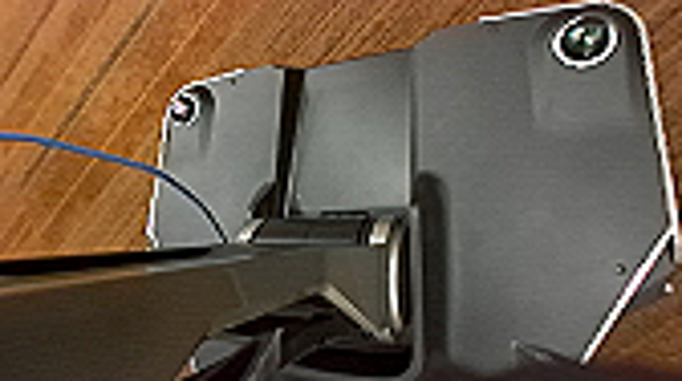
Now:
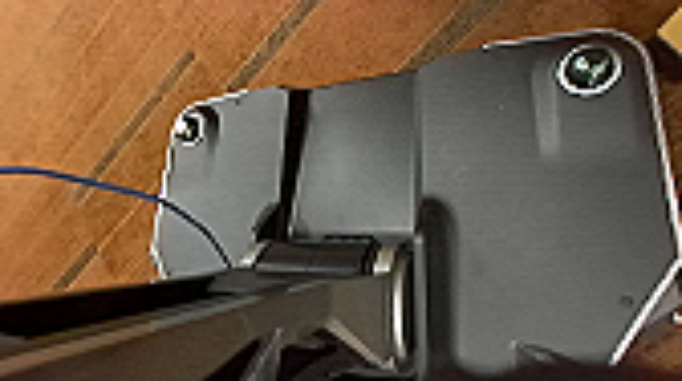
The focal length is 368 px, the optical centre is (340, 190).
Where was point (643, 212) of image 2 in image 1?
[636, 182]
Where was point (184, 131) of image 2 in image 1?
[181, 111]
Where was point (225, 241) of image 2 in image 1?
[221, 217]
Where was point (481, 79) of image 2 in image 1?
[476, 53]
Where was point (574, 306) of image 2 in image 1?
[568, 275]
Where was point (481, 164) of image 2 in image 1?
[476, 137]
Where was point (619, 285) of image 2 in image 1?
[612, 254]
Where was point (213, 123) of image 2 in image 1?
[209, 103]
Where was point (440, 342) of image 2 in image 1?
[436, 312]
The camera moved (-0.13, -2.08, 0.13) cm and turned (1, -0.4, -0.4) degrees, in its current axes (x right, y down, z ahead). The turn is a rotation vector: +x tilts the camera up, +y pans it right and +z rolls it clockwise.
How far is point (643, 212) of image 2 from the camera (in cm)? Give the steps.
Match in image 1: (636, 182)
Lens distortion: small
Corrected for the turn = (636, 182) rotated by (-1, 0.4, 0.4) degrees = (640, 190)
Parallax in y = 190 − 212 = -22 px
Pixels from centre = 190 − 190 = 0 px
Depth = (focal length × move down − pixels from centre × move ahead) / parallax = (368 × (-2.08) − 0 × 0.13) / (-22) = (-765.44 − 0) / (-22) = -765.44 / (-22) = 34.8 cm
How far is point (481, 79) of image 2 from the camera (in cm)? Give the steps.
Match in image 1: (476, 53)
Lens distortion: small
Corrected for the turn = (476, 53) rotated by (-1, 0.4, 0.4) degrees = (479, 61)
Parallax in y = 61 − 79 = -18 px
Pixels from centre = 61 − 190 = -129 px
Depth = (focal length × move down − pixels from centre × move ahead) / parallax = (368 × (-2.08) − (-129) × 0.13) / (-18) = (-765.44 − (-16.77)) / (-18) = -748.67 / (-18) = 41.6 cm
